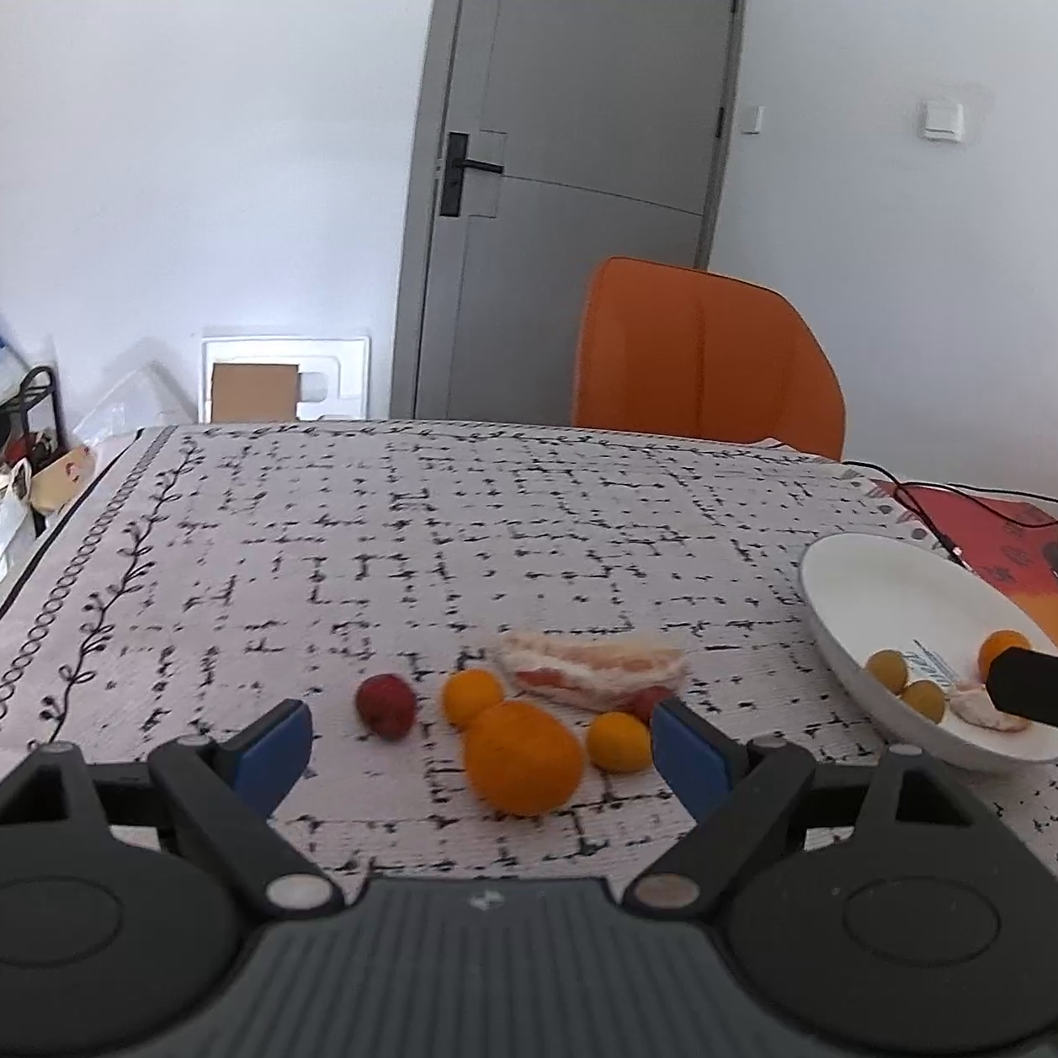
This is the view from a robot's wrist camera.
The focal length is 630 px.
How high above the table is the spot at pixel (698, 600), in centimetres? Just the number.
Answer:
0.0
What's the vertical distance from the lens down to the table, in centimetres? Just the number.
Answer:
18.1
